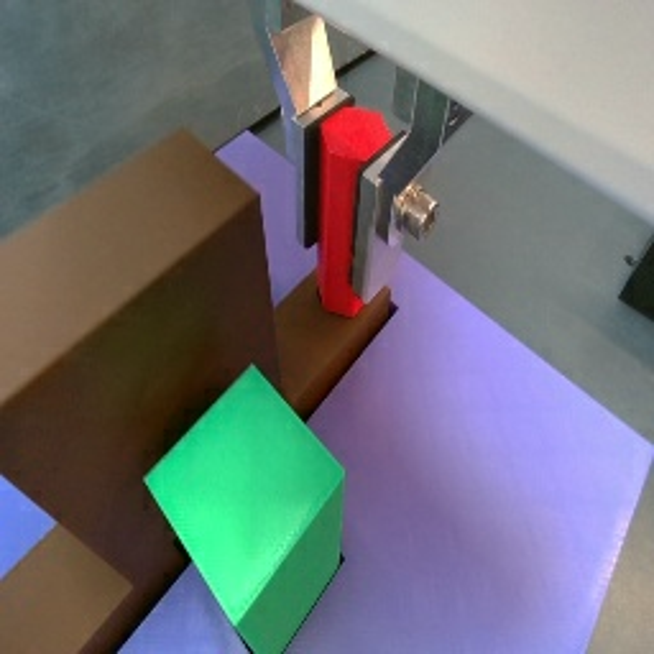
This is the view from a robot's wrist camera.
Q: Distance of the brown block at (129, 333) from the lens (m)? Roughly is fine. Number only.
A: 0.07
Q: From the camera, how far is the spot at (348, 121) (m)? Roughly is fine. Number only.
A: 0.13
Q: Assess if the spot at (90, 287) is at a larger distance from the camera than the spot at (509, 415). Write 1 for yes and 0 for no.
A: 0
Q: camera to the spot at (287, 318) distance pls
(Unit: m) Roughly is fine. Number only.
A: 0.16
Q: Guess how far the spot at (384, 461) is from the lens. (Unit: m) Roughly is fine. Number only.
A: 0.14
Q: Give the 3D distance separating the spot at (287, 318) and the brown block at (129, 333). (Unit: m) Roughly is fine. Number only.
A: 0.09
